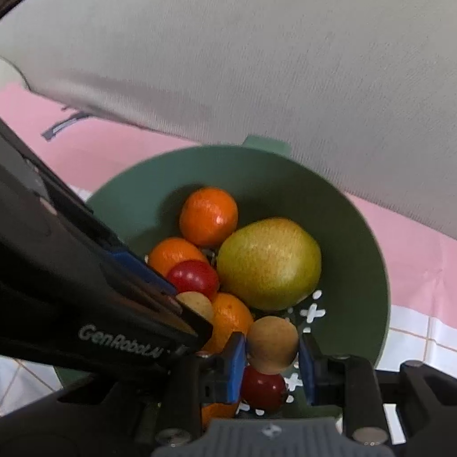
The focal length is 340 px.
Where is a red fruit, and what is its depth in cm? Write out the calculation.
Position in the image: (189, 276)
Edges: (167, 272), (219, 283)
Span in the image = √((219 - 167)² + (283 - 272)²) = 53 px
True span ≈ 3.2 cm
Distance = focal length · true span / span in the image = 340 · 3.2 / 53 = 20.5 cm
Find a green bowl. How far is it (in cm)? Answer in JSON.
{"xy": [139, 205], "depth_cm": 22.0}
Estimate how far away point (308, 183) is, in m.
0.211
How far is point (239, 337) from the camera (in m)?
0.130
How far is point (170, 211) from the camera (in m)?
0.238
